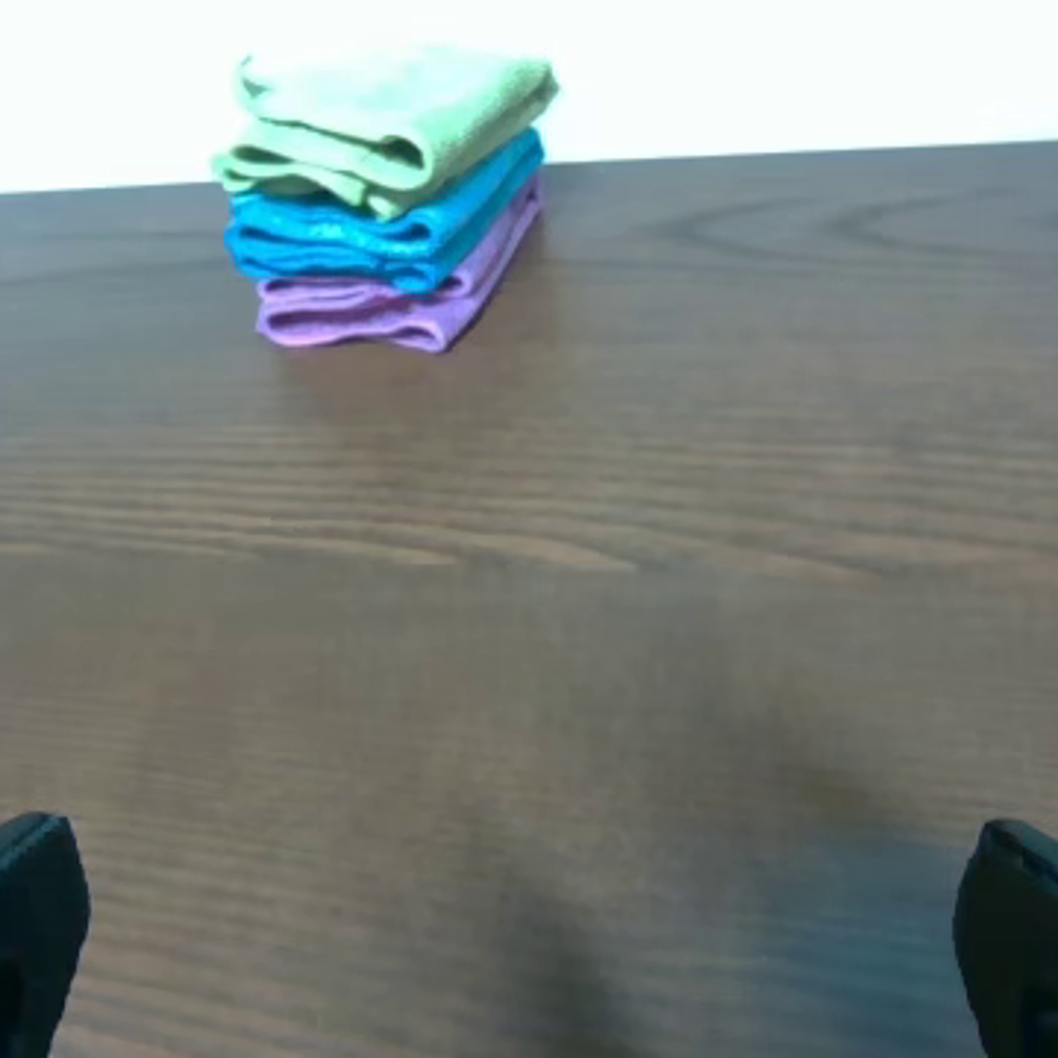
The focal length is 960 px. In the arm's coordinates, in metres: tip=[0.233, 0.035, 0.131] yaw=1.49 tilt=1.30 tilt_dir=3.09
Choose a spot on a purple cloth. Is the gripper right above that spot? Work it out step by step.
Purple cloth: pixel (318, 310)
Spot straight below the gripper: below the picture
Gap right in the picture: about -0.105 m
Gap up in the picture: about 0.353 m
Picture right, in the arm's axes = (cos(yaw), sin(yaw)) = (cos(1.49), sin(1.49)) = (0.081, 0.997)
Picture up, in the arm's axes = (-sin(yaw), cos(yaw)) = (-0.997, 0.081)
Move = gap right * picture right + gap up * picture up = -0.105 * (0.081, 0.997) + 0.353 * (-0.997, 0.081) = (-0.360, -0.076) m
Target = tip + move = (0.233, 0.035) + (-0.360, -0.076) = (-0.127, -0.041) m
Distance to move = sqrt((-0.360)^2 + (-0.076)^2) = 0.368 m
Lined up (within 0.02 m)? 0.368 >= 0.02, so no
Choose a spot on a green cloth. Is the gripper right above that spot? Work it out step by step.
Green cloth: pixel (377, 121)
Spot straight below the gripper: below the picture
Gap right in the picture: about -0.063 m
Gap up in the picture: about 0.366 m
Picture right, in the arm's axes = (cos(yaw), sin(yaw)) = (cos(1.49), sin(1.49)) = (0.081, 0.997)
Picture up, in the arm's axes = (-sin(yaw), cos(yaw)) = (-0.997, 0.081)
Move = gap right * picture right + gap up * picture up = -0.063 * (0.081, 0.997) + 0.366 * (-0.997, 0.081) = (-0.370, -0.033) m
Target = tip + move = (0.233, 0.035) + (-0.370, -0.033) = (-0.137, 0.002) m
Distance to move = sqrt((-0.370)^2 + (-0.033)^2) = 0.371 m
Lined up (within 0.02 m)? 0.371 >= 0.02, so no
